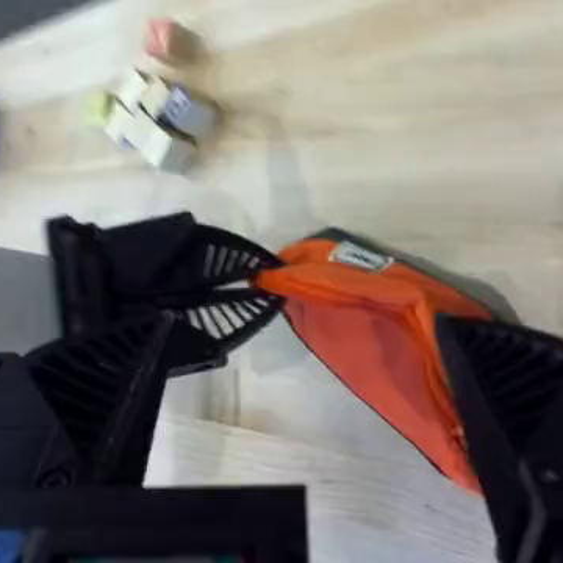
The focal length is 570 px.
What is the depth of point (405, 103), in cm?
39.5
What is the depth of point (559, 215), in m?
0.334
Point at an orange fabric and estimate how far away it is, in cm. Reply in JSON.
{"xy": [362, 311], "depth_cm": 32.0}
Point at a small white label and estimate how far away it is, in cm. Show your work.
Pixel: (351, 255)
Opposite edges: (333, 249), (389, 264)
Apparent size = sqrt((389 - 333)^2 + (264 - 249)^2) = 58 px
True size: about 3.7 cm
Distance from the camera = focal length * true size / apparent size = 570 * 3.7 / 58 = 36.4 cm
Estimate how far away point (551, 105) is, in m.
0.341
